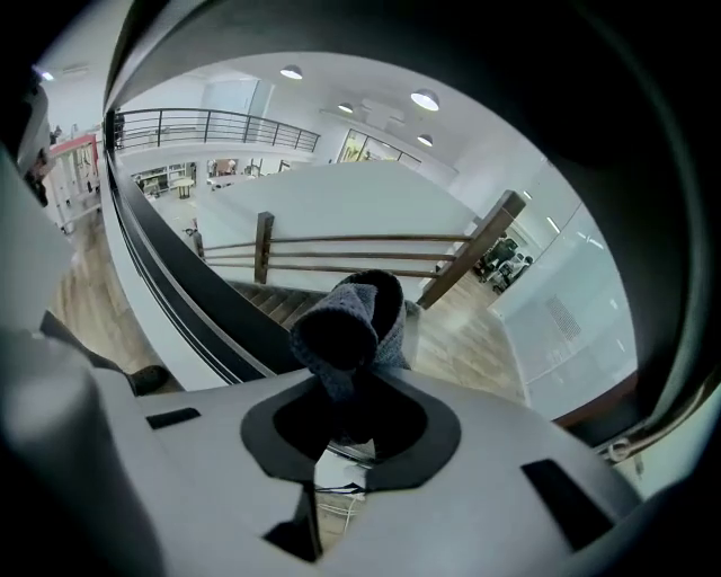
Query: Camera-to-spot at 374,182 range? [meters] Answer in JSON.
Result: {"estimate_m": 1.32}
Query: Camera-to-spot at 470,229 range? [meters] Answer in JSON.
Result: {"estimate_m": 1.20}
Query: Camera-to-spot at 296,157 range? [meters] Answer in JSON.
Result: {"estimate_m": 5.70}
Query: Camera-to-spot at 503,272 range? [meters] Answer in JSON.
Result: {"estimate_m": 3.42}
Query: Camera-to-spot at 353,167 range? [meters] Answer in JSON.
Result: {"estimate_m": 1.32}
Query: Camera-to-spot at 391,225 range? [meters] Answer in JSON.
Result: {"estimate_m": 1.43}
